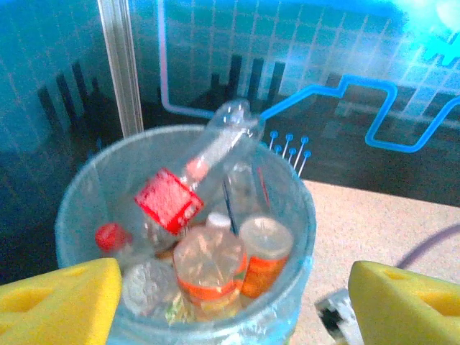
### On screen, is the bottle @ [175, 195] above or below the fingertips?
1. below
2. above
2

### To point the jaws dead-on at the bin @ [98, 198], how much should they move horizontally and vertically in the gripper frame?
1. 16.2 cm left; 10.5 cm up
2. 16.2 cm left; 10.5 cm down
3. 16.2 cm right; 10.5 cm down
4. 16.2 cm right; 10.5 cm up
2

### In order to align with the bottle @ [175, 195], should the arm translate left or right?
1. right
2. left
2

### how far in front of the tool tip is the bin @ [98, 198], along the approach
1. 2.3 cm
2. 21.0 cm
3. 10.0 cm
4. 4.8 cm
2

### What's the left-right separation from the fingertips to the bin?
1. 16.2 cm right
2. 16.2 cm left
2

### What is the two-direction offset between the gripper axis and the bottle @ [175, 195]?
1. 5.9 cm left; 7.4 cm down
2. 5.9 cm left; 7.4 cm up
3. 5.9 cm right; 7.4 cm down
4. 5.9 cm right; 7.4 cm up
1

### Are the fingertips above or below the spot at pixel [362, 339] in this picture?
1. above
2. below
1

